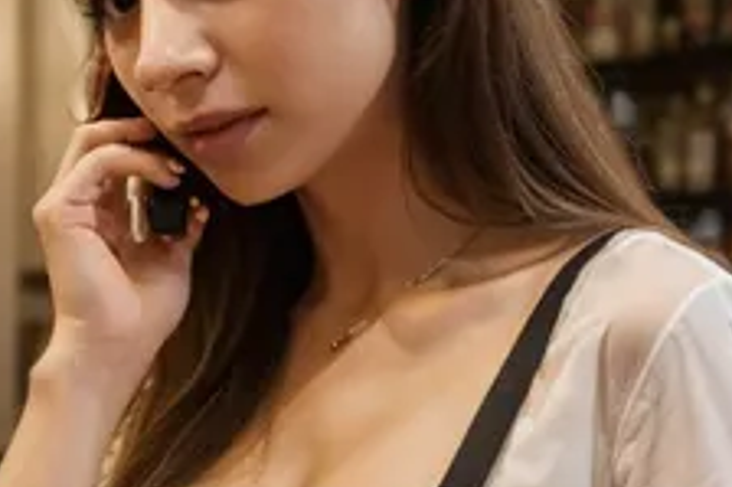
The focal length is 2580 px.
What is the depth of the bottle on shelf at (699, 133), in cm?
649.2
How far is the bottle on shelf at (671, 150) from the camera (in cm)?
661.3
